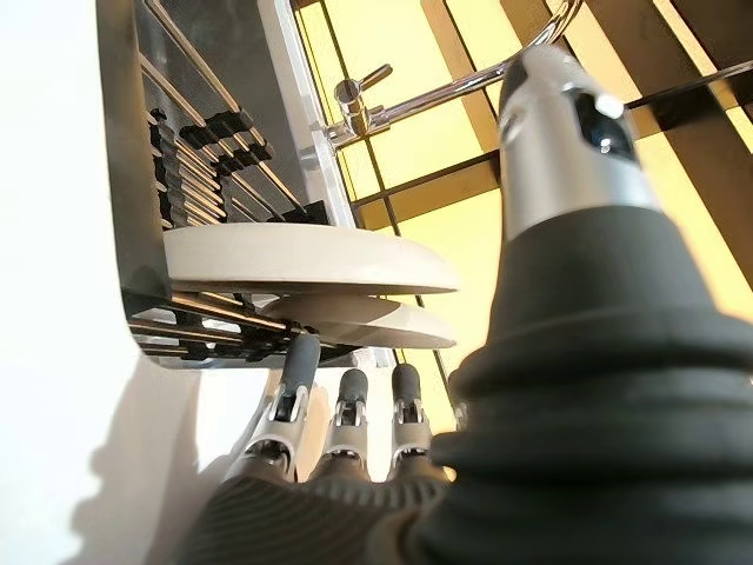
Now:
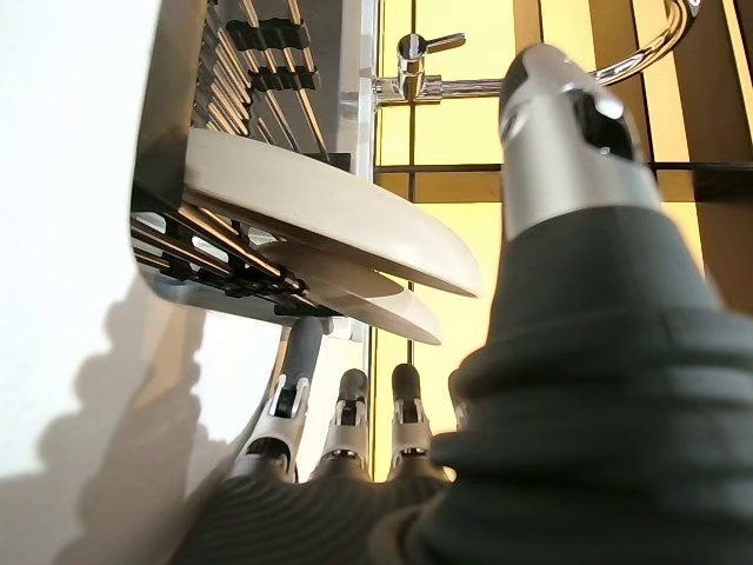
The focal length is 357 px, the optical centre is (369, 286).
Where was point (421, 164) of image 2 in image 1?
[392, 186]
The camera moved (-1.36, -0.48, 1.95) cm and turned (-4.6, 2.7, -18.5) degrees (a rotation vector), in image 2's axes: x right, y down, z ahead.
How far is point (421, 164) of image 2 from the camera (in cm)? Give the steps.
Same point in image 1: (392, 186)
Lens distortion: small
Without the rotation = (392, 186) rotated by (4.6, -2.7, 18.5) degrees = (412, 165)
Shift in x = 412 − 421 = -9 px, too small to triangulate
Depth ≈ 60.1 cm
